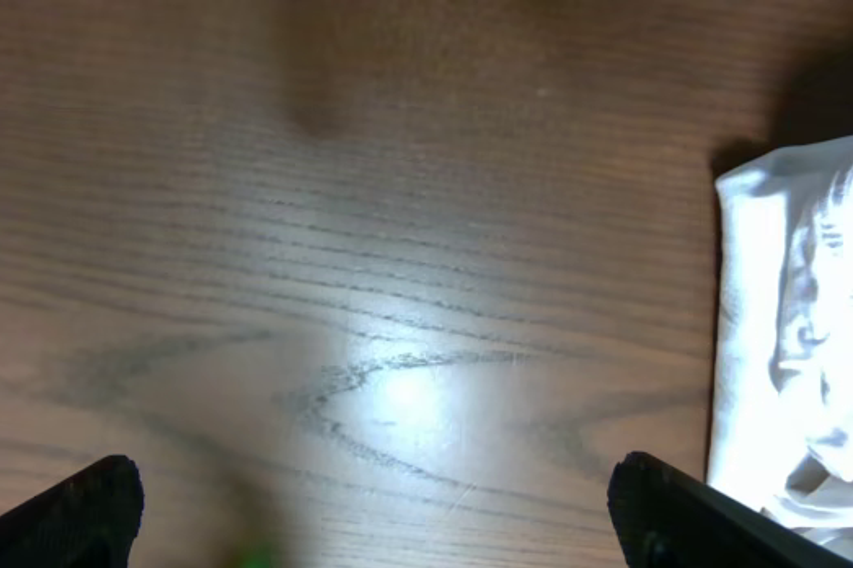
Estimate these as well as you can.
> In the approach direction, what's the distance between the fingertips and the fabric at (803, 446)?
10.2 cm
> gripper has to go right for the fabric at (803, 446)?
yes
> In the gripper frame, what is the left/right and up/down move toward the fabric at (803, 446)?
right: 18.2 cm, then down: 8.4 cm
